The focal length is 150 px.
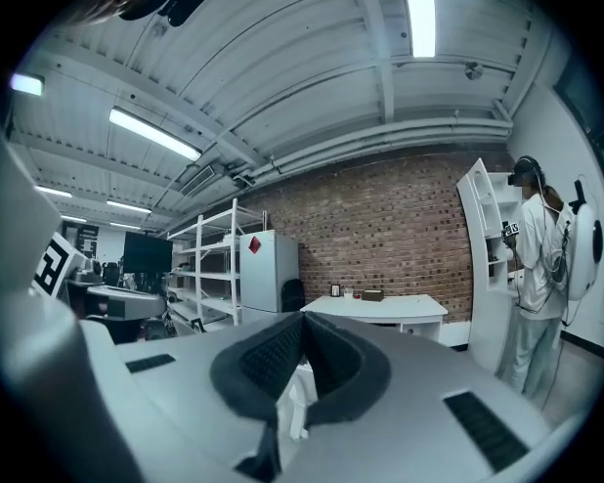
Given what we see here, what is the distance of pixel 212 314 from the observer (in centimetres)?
237.3

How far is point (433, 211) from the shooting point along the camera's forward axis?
4.149 feet

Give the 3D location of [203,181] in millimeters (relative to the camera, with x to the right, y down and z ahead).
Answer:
(-1635, -998, 2088)

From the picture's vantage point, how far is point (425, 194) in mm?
1314

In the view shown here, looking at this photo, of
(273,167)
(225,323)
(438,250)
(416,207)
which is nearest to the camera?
(438,250)

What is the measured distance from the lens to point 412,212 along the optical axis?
1374 millimetres

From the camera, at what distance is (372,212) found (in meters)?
1.580

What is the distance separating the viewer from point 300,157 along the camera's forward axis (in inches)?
70.01

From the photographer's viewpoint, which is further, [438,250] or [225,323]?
[225,323]

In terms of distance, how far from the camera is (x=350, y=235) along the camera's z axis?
5.500 feet

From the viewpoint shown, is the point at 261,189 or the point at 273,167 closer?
the point at 273,167

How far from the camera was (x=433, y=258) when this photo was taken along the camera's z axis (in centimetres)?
123.1

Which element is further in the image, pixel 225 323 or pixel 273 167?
pixel 225 323

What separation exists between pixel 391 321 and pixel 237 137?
2633mm

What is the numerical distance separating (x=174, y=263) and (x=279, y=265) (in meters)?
3.654

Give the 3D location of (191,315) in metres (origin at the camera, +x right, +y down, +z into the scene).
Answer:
(-2.125, 1.414, 2.260)

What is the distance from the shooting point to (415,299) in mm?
1134

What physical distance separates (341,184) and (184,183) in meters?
3.113

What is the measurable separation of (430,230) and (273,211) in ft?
6.838

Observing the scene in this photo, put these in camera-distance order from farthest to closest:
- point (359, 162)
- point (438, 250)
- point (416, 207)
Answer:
point (359, 162)
point (416, 207)
point (438, 250)

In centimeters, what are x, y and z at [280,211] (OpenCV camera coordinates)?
(-33.1, -44.8, 216.8)

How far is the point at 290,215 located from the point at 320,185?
1.933 feet

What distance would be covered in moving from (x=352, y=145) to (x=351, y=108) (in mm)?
456
